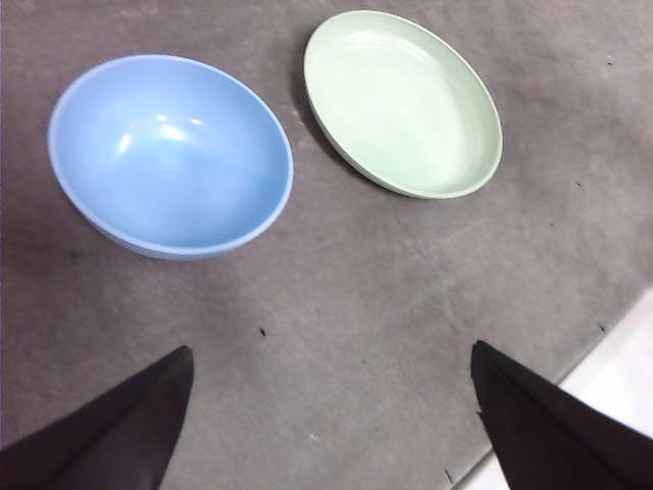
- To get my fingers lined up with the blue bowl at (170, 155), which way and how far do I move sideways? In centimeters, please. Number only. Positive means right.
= -11.3
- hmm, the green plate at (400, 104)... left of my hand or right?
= right
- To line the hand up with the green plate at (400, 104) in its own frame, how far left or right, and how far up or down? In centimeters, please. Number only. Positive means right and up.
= 6.2, 4.2
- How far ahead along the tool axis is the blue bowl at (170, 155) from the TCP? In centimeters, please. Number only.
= 21.6
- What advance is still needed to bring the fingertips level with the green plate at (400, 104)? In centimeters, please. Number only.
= 35.6
